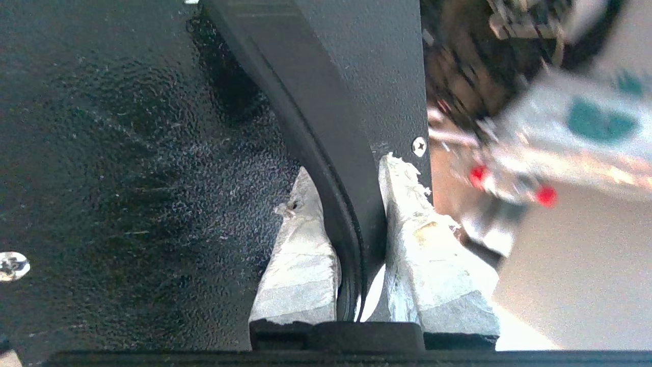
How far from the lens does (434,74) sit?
2.110ft
